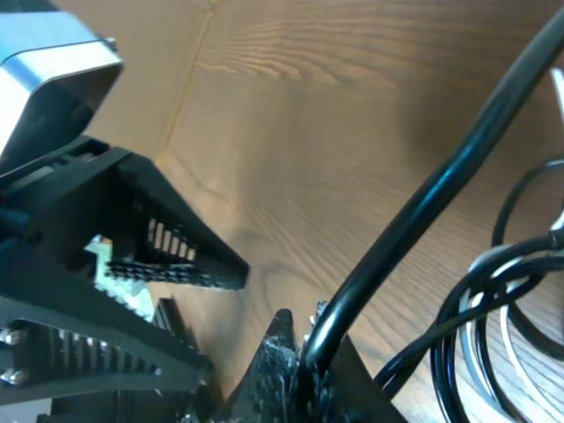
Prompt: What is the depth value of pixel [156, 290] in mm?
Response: 692 mm

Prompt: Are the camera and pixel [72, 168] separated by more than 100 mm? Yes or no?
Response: Yes

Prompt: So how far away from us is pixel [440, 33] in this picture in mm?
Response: 285 mm

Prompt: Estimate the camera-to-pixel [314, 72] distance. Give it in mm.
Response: 423 mm

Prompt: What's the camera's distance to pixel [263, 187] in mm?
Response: 458 mm

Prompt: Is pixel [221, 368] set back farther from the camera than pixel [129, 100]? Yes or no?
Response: No

